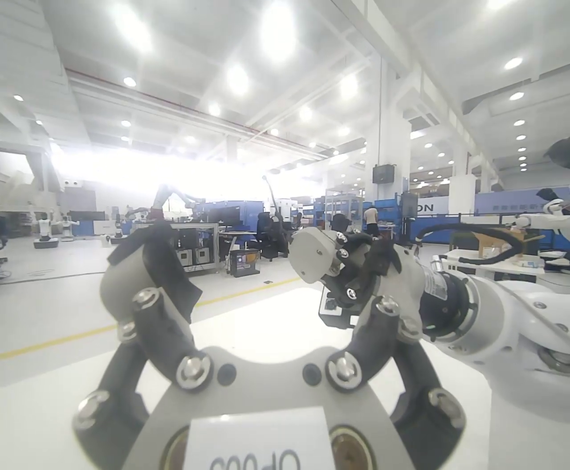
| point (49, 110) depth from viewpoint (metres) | 5.47 |
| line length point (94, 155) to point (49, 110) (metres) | 1.39 |
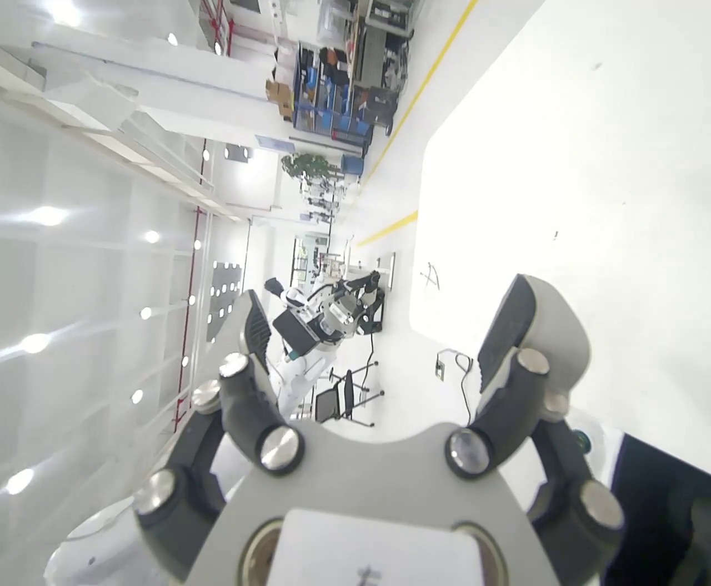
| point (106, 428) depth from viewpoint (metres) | 4.79 |
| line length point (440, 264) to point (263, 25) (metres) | 8.60 |
